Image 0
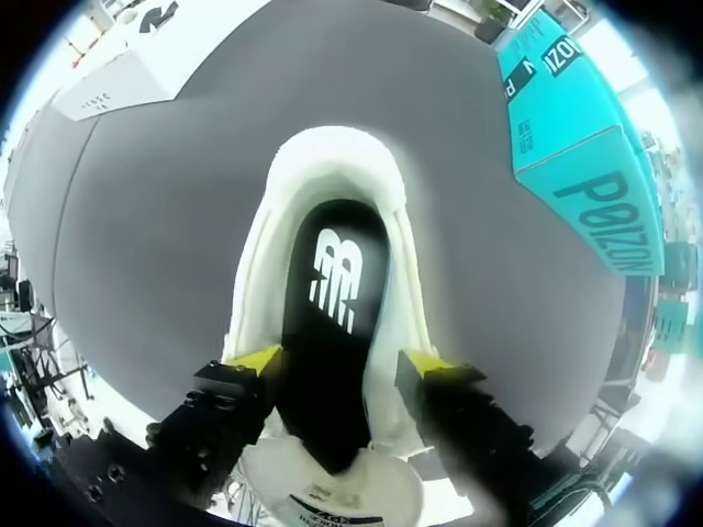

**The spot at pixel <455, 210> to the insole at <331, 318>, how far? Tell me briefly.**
Approximately 14.7 cm.

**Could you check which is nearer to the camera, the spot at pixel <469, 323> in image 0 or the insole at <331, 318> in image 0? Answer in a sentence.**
The insole at <331, 318> in image 0 is in front.

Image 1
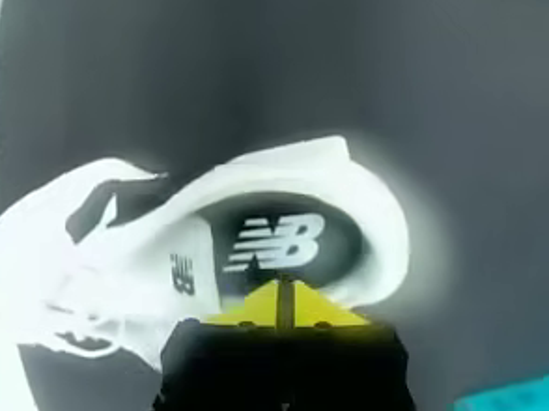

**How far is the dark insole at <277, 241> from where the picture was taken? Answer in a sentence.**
It's roughly 22.0 cm from the lens.

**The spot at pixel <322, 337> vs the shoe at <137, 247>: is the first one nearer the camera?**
Yes.

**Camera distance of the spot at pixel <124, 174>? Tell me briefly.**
24.1 cm or so.

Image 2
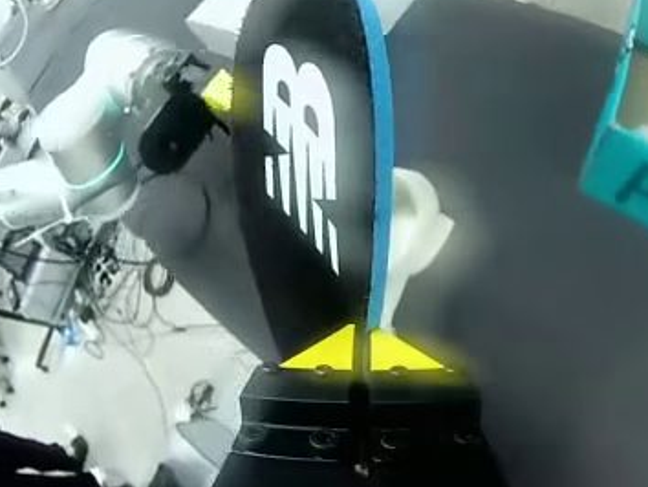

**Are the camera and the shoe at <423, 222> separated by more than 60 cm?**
No.

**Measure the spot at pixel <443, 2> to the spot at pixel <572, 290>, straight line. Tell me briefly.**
roughly 52.2 cm

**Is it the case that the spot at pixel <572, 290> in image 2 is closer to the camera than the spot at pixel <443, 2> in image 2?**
Yes.

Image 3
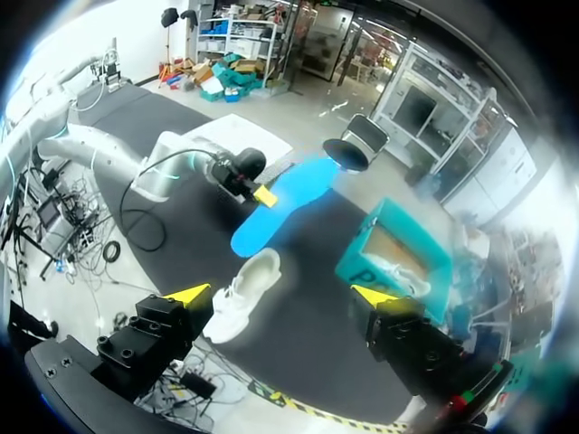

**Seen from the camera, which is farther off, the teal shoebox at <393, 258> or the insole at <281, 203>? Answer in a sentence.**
The farther one is the teal shoebox.

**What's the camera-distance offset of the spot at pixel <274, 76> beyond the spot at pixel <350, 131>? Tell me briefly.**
About 148.8 cm.

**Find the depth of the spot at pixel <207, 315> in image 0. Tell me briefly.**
Maybe 16.9 cm.

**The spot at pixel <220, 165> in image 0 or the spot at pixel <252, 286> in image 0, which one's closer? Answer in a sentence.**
I'd say the spot at pixel <252, 286> in image 0.

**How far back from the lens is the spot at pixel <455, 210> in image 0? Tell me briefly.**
18.9 cm, roughly.

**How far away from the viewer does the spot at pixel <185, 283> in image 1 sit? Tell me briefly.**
Estimated at 18.5 cm.

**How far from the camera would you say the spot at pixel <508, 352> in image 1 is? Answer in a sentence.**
That's 28.6 cm.

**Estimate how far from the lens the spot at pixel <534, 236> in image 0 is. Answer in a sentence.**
It's roughly 19.9 cm from the lens.

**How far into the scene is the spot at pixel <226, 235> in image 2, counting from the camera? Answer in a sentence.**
The camera is 59.3 cm from the spot at pixel <226, 235> in image 2.

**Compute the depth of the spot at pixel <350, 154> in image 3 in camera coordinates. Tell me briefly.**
Estimated at 131.8 cm.

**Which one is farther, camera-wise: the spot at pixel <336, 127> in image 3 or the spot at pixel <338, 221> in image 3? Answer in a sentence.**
That's the spot at pixel <336, 127> in image 3.

